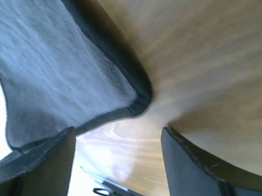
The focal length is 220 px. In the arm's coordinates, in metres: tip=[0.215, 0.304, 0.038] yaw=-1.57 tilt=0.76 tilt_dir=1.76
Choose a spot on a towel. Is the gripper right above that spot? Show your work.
Towel: pixel (48, 55)
Where the gripper would land: (145, 126)
Offset right in the picture ≈ -0.097 m
Offset up in the picture ≈ 0.013 m
Picture right, in the arm's axes = (cos(yaw), sin(yaw)) = (cos(-1.57), sin(-1.57)) = (0.001, -1.000)
Picture up, in the arm's axes = (-sin(yaw), cos(yaw)) = (1.000, 0.001)
Move = offset right * picture right + offset up * picture up = -0.097 * (0.001, -1.000) + 0.013 * (1.000, 0.001) = (0.013, 0.097) m
New position = tip + move = (0.215, 0.304) + (0.013, 0.097) = (0.228, 0.401) m
Distance to move = sqrt(0.013^2 + 0.097^2) = 0.098 m
Lined up (within 0.02 m)? 0.098 >= 0.02, so no
